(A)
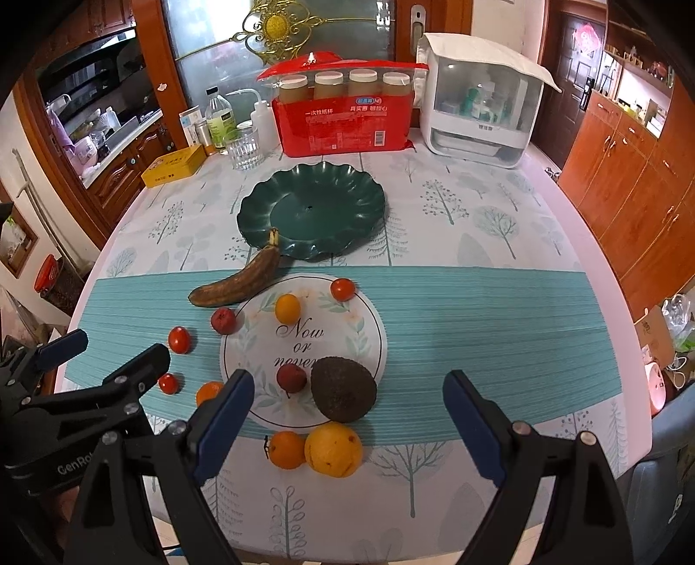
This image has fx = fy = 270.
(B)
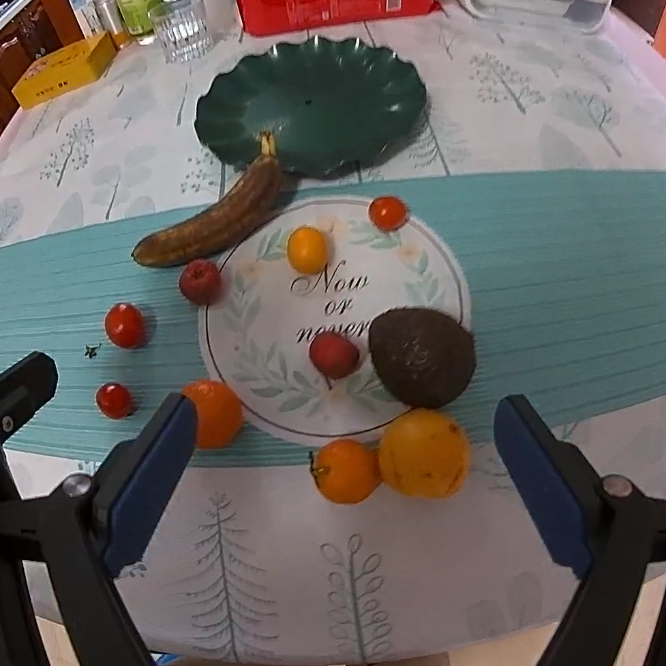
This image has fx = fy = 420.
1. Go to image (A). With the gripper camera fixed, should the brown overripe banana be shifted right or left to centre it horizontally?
right
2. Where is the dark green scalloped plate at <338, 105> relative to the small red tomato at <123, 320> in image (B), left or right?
right
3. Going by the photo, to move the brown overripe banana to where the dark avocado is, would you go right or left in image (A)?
right
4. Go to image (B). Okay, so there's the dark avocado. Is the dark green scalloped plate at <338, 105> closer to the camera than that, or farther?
farther
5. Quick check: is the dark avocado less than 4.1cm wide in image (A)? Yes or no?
no
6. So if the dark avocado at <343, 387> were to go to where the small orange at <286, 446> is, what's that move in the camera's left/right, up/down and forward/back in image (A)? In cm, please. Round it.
5cm left, then 6cm down, then 1cm back
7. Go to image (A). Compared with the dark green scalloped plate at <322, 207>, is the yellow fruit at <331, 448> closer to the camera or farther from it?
closer
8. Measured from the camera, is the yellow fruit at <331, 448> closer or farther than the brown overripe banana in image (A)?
closer
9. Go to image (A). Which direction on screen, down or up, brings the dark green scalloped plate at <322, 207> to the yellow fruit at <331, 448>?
down
